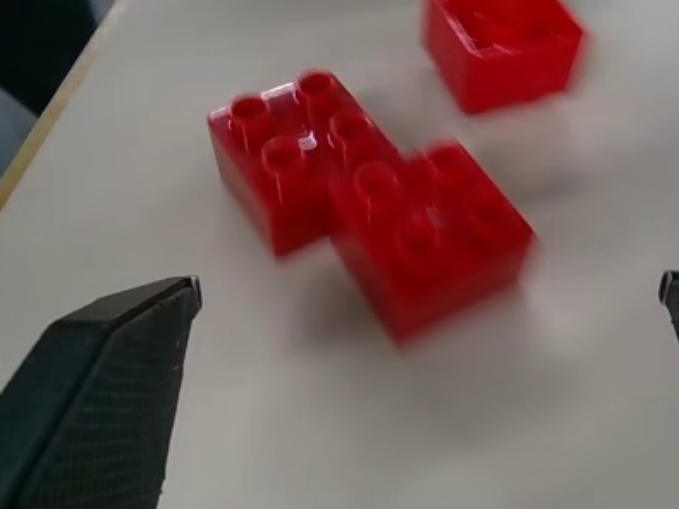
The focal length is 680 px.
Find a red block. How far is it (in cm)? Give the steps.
Location: (430, 234)
Opposite edges: (394, 162), (467, 305)
Size in pixels = √((467 - 394)² + (305 - 162)²) = 161 px
True size ≈ 3.4 cm
Distance from the camera = focal length × true size / size in pixels = 680 × 3.4 / 161 = 14.4 cm
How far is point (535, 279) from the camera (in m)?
0.159
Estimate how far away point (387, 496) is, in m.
0.129
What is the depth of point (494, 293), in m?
0.151
